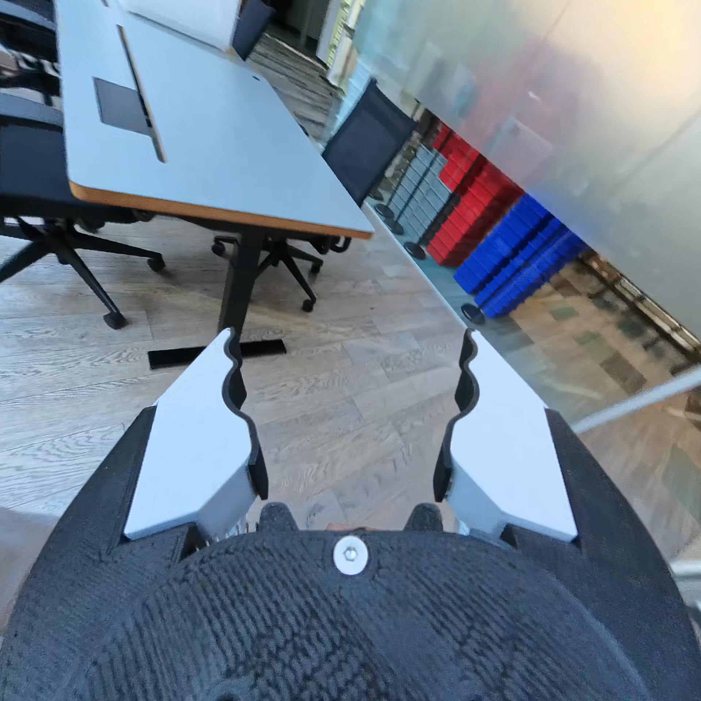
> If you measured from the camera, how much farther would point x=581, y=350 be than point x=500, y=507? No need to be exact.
about 3.2 m
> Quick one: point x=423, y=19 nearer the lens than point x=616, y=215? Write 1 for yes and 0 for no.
0
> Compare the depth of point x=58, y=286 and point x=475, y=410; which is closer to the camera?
point x=475, y=410
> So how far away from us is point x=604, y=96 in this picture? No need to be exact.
about 1.6 m
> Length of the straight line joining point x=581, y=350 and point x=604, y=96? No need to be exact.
about 2.5 m
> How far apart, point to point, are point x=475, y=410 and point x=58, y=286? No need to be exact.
about 1.7 m
